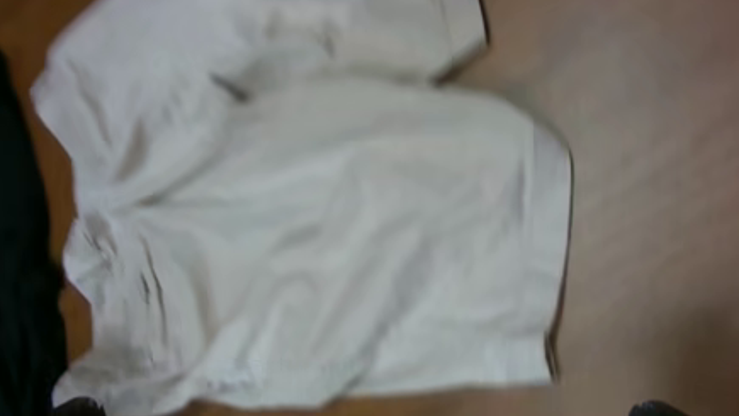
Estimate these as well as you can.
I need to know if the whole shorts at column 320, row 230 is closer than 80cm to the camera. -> Yes.
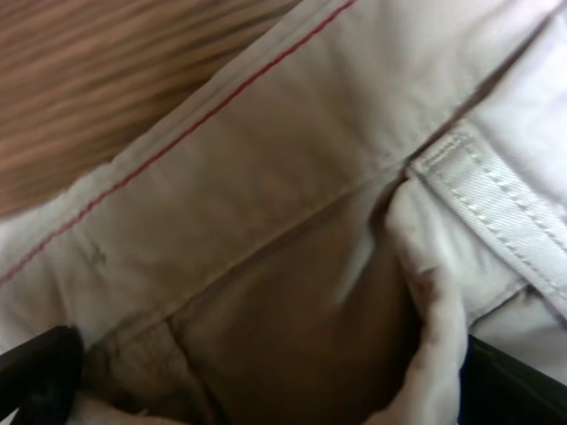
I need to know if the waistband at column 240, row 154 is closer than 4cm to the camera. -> No.
